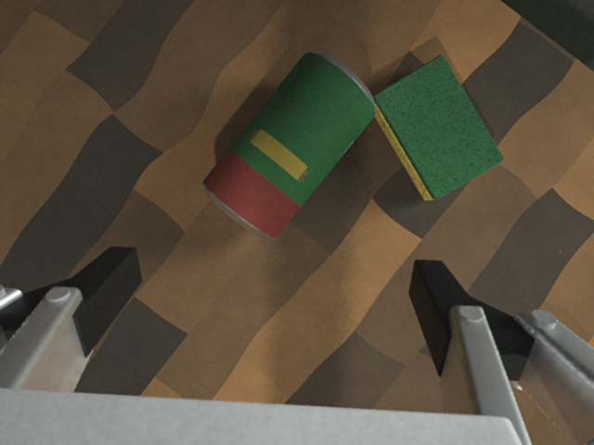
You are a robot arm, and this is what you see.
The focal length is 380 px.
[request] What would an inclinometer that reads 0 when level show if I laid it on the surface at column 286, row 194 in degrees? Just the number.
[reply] 40
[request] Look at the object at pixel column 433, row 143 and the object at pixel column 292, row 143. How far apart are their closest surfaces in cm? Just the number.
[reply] 0.6
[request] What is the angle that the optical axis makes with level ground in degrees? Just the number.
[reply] 88
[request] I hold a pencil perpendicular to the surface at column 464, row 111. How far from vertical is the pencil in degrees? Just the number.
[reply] 0
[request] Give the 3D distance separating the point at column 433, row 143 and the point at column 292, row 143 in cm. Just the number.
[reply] 10.9
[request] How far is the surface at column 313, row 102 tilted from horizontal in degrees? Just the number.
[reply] 3
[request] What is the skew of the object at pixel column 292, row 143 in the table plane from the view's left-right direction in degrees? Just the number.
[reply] 51
